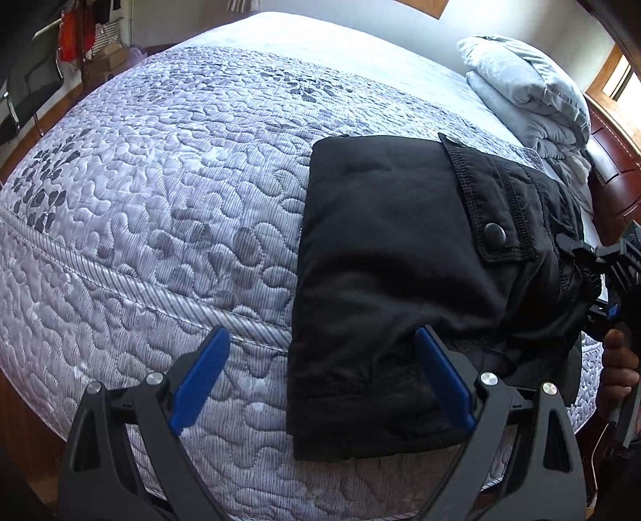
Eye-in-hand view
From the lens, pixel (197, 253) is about 6.6 inches away.
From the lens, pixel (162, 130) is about 8.7 inches away.
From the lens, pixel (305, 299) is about 5.2 inches away.
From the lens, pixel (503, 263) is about 5.4 inches away.
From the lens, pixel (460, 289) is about 5.1 inches away.
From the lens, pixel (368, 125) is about 13.2 inches away.
